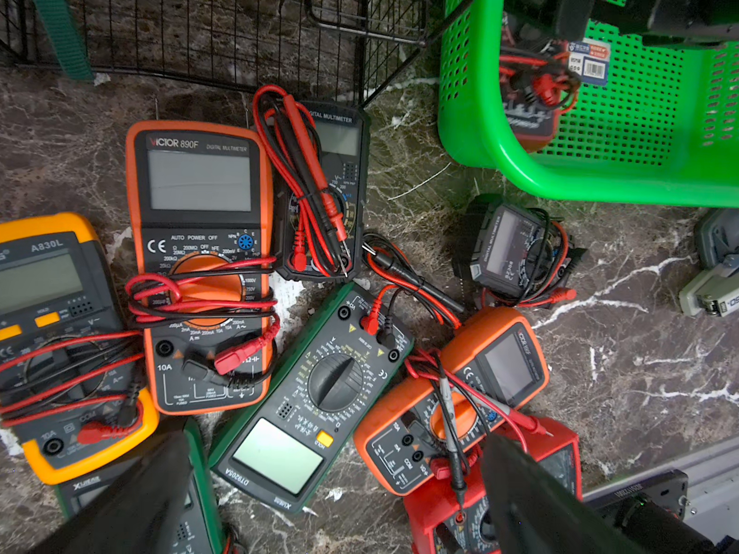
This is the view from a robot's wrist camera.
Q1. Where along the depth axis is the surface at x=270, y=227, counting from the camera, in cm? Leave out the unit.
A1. 19.8

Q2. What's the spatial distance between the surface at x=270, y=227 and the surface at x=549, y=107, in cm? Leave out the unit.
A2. 21.2

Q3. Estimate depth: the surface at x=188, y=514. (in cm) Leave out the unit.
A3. 20.5

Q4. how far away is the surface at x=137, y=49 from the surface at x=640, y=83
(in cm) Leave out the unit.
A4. 44.8

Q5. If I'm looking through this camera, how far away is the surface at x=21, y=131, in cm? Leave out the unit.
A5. 16.9

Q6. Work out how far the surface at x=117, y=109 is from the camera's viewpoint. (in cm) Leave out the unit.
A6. 18.6

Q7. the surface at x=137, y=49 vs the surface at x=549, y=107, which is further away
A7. surface at x=549, y=107

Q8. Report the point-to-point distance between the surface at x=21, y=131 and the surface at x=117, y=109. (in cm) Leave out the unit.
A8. 5.6

